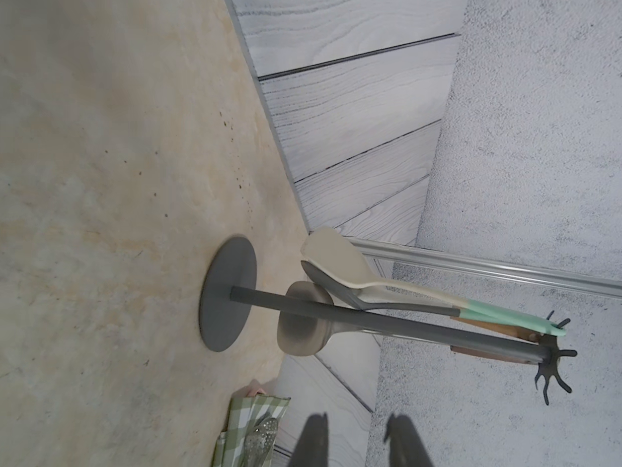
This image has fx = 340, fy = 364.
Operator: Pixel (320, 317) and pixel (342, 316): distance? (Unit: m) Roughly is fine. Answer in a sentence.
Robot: Taking depth into account, pixel (320, 317) and pixel (342, 316) are 0.03 m apart.
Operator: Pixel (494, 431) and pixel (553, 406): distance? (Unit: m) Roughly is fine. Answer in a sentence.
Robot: Taking depth into account, pixel (494, 431) and pixel (553, 406) are 0.13 m apart.
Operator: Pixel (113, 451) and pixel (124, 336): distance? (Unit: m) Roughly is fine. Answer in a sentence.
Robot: Taking depth into account, pixel (113, 451) and pixel (124, 336) are 0.09 m apart.
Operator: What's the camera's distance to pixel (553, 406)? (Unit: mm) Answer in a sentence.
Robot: The estimated depth of pixel (553, 406) from the camera is 635 mm.
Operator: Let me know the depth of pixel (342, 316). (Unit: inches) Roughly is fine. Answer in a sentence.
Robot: The camera sees pixel (342, 316) at a depth of 16 in.
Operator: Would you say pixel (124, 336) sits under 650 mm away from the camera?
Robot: yes
